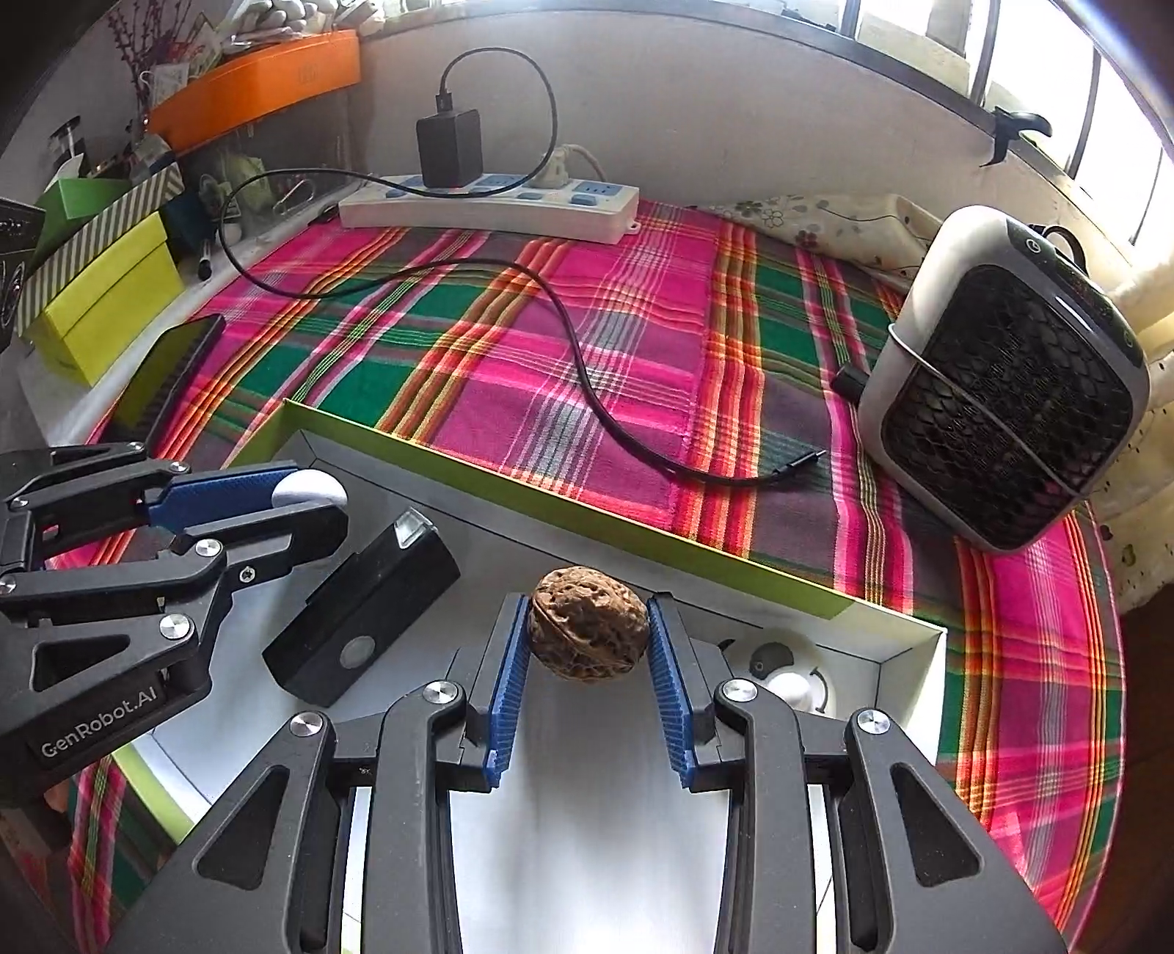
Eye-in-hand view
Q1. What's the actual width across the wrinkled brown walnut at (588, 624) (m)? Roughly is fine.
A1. 0.03 m

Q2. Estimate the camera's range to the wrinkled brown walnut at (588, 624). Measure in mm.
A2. 101 mm

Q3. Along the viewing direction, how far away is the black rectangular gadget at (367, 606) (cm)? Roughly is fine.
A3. 11 cm

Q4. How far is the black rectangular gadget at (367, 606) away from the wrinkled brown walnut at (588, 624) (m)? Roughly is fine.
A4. 0.06 m

